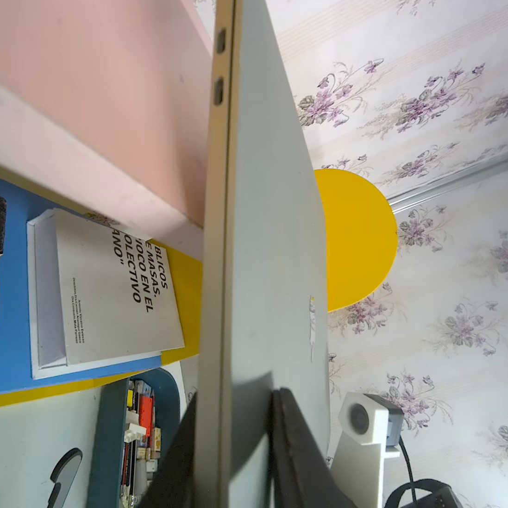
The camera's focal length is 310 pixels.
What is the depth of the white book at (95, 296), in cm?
32.8
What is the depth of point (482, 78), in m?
0.50
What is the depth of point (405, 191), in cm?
81.7
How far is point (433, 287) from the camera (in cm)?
76.8
